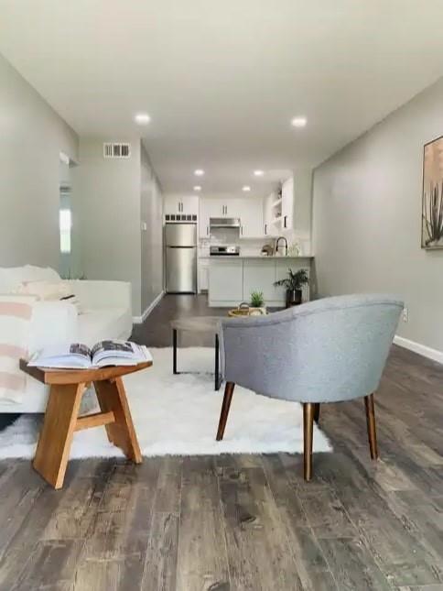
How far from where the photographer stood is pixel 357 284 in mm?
5910

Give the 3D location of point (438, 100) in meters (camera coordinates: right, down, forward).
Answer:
(1.80, -1.62, 3.89)

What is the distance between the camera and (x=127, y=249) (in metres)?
6.11

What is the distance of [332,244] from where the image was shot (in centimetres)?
687

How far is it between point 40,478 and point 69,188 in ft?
16.1

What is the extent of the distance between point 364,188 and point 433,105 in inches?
63.0

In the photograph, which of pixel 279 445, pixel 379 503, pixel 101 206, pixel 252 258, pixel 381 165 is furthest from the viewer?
pixel 252 258

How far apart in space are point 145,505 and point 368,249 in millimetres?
4523

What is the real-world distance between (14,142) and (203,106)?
181 centimetres

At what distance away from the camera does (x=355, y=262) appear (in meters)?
5.92

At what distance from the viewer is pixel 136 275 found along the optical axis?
243 inches

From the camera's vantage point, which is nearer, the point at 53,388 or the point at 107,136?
the point at 53,388

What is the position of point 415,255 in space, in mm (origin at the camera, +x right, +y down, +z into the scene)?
(1798, -372, 4336)

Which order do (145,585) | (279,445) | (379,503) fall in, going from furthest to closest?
(279,445), (379,503), (145,585)

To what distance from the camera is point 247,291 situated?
813cm

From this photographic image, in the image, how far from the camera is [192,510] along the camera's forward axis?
5.18ft

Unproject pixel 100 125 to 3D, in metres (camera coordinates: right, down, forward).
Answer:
(-1.38, -1.92, 5.33)

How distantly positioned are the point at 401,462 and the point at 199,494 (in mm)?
888

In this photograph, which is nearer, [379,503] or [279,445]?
[379,503]

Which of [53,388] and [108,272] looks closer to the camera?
[53,388]

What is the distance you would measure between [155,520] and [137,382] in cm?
166

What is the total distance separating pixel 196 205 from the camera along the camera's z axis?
11.5 m

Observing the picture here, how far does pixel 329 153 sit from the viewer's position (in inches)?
263
